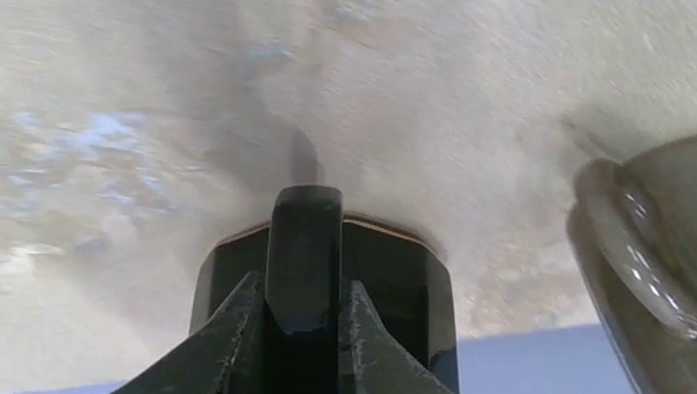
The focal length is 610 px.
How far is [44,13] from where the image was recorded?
11.5 cm

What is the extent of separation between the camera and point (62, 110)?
0.445 ft

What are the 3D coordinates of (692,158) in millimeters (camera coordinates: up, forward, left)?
(10, 153, -87)

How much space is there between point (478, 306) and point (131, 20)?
0.164 metres

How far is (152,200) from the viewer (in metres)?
0.165

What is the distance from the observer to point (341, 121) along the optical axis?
0.144m

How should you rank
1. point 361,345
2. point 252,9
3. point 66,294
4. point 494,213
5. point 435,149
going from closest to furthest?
point 361,345 → point 252,9 → point 435,149 → point 494,213 → point 66,294

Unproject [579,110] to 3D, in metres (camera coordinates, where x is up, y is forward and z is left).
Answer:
(0.021, 0.145, -0.055)

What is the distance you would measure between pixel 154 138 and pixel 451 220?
88mm

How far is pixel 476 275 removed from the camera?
21.0cm

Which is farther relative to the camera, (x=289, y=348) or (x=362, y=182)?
(x=362, y=182)

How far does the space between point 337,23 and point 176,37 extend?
1.28 inches

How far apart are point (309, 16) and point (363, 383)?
0.072 metres

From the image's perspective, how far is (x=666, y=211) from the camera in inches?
5.84

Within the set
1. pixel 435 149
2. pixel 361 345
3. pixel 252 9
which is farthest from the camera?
pixel 435 149

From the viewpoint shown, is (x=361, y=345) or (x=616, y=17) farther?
(x=616, y=17)

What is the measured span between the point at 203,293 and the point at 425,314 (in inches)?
2.61

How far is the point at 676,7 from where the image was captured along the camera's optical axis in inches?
4.83

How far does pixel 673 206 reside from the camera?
148 mm

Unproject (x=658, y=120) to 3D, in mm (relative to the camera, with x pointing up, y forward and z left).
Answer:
(19, 150, -77)

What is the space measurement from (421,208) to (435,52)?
0.190 ft

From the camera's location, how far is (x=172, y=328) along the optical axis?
23.1cm

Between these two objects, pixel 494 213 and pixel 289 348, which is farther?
pixel 494 213
